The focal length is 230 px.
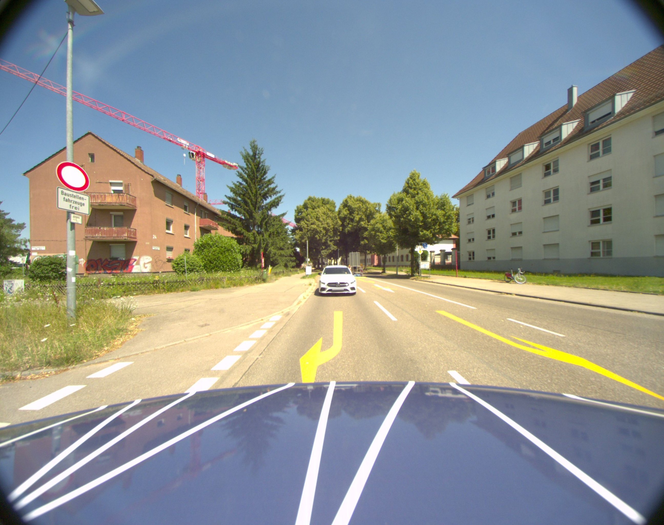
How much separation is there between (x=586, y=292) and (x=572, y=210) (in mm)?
13927

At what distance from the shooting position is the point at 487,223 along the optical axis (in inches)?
1207

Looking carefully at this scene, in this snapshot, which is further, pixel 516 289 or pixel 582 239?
pixel 582 239

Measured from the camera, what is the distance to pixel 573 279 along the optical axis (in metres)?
16.0

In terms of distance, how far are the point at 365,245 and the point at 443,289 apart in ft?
98.5

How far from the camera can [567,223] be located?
2118cm

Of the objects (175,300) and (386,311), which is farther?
(175,300)

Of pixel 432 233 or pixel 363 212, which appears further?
pixel 363 212

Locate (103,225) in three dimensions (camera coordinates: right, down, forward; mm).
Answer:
(-19479, -3306, 19750)

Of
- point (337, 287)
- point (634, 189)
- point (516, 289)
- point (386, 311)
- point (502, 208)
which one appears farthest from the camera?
point (502, 208)

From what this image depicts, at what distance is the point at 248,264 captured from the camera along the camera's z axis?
98.1ft

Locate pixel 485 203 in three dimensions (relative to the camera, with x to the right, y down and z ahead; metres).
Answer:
(20.22, -8.23, 31.02)

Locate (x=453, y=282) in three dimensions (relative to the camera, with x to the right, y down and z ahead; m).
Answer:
(9.76, 1.40, 18.96)

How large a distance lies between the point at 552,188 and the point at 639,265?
9445 mm

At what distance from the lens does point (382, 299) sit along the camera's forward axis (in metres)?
10.4

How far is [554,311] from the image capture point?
827 centimetres

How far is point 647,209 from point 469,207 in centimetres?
1869

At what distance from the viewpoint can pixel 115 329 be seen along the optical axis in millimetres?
5679

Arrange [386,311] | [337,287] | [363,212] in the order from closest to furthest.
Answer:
[386,311] < [337,287] < [363,212]

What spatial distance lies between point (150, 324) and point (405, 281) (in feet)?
63.5

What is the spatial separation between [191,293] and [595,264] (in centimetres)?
3007

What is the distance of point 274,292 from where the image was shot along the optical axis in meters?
12.4

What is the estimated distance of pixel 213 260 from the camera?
78.9 ft
